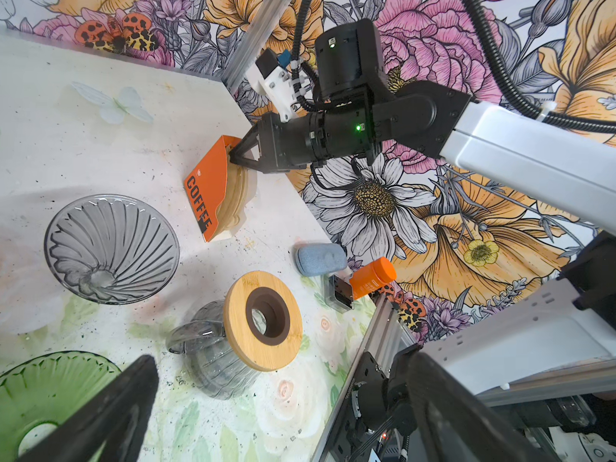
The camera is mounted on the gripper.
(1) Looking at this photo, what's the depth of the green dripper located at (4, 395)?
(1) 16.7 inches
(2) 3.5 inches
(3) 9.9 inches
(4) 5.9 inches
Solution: (4)
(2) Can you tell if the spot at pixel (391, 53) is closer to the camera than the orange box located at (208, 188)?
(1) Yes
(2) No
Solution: (2)
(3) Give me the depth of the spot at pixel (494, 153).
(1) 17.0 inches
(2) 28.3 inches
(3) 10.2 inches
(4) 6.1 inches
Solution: (3)
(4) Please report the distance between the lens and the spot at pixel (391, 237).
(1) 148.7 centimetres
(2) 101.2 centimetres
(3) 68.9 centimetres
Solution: (3)
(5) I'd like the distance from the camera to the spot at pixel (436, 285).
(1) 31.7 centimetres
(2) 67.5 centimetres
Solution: (2)
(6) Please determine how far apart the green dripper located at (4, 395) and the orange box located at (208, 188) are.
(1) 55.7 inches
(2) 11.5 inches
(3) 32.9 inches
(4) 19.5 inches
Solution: (2)
